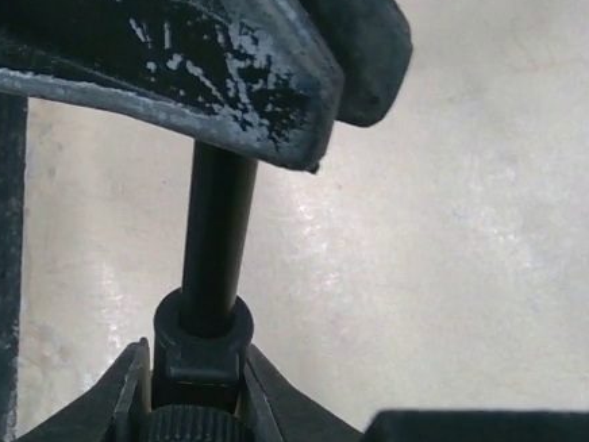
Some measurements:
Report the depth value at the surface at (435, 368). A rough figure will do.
0.28 metres
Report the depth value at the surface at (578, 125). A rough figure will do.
0.32 metres
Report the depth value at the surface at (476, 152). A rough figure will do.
0.32 metres
